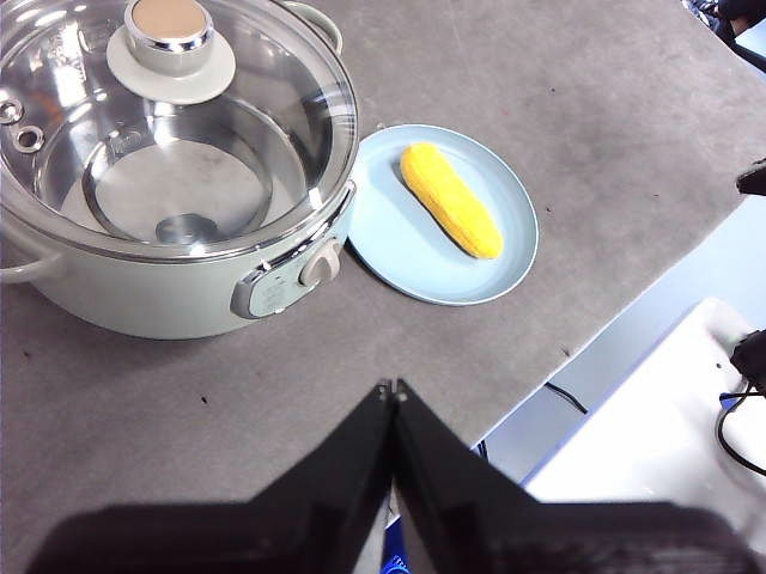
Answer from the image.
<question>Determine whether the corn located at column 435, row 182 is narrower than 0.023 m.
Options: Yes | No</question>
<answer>No</answer>
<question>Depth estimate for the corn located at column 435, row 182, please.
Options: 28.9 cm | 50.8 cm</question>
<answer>50.8 cm</answer>
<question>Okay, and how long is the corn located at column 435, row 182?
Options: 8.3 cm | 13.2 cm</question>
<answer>13.2 cm</answer>
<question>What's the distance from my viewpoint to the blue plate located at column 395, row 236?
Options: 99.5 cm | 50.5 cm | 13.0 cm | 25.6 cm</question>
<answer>50.5 cm</answer>
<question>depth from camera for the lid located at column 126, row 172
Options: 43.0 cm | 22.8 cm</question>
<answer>43.0 cm</answer>
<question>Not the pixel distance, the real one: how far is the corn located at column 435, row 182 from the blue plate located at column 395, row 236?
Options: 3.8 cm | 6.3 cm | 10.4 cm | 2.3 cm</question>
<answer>6.3 cm</answer>
